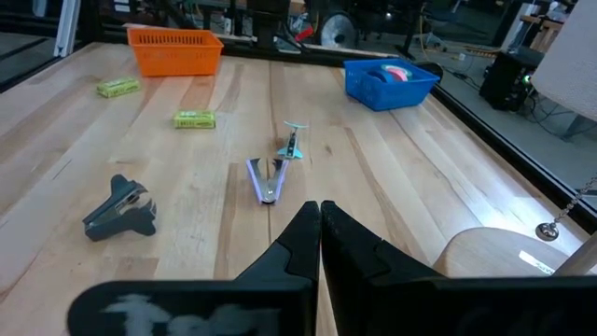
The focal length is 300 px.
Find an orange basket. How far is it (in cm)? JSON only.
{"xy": [174, 51], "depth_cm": 51.3}
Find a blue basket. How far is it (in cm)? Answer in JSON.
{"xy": [384, 96], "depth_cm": 50.9}
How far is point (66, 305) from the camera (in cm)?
20.2
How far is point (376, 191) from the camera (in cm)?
34.6
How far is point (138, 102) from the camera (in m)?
0.444
